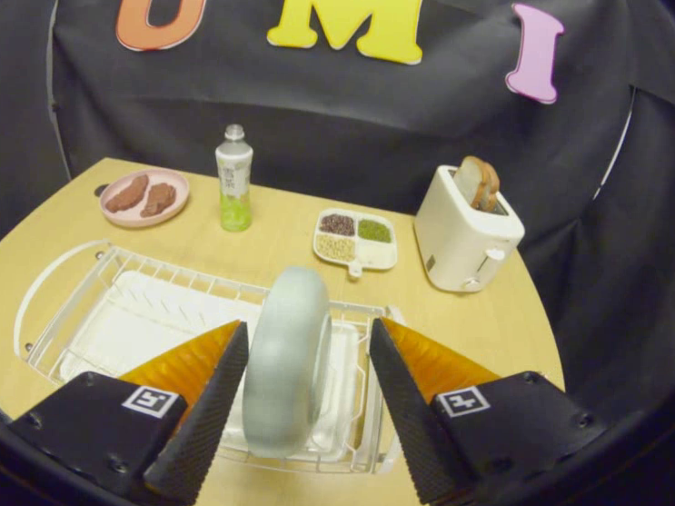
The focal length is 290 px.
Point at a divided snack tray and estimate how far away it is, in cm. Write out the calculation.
Location: (356, 240)
Endpoints: (312, 236), (396, 251)
Size in the image = sqrt((396 - 312)^2 + (251 - 236)^2) = 85 px
Physical size ≈ 17.2 cm
Depth = focal length * physical size / size in the image = 290 * 17.2 / 85 = 58.7 cm
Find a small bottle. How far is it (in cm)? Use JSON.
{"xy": [233, 179], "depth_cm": 49.1}
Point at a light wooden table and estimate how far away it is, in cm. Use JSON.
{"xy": [506, 321], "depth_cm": 43.8}
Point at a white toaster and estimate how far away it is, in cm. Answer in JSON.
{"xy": [465, 235], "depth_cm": 41.1}
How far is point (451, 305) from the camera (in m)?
0.468
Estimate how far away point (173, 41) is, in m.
0.529
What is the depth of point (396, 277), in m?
0.520
